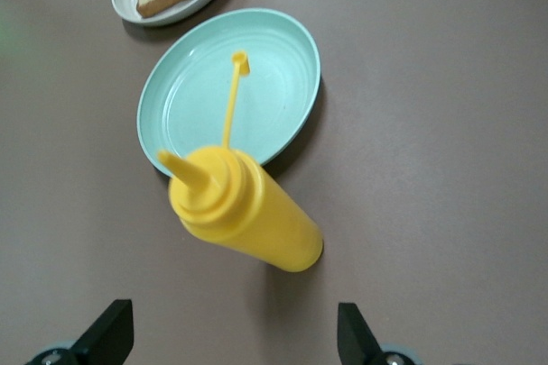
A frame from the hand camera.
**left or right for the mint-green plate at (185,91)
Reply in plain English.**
From what I can see, left.

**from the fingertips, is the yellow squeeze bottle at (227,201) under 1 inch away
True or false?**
false

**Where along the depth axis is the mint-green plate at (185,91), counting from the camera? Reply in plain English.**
Roughly 15.2 inches.

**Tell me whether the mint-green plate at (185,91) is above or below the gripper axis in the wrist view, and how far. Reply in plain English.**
I'd say 5.3 inches up.

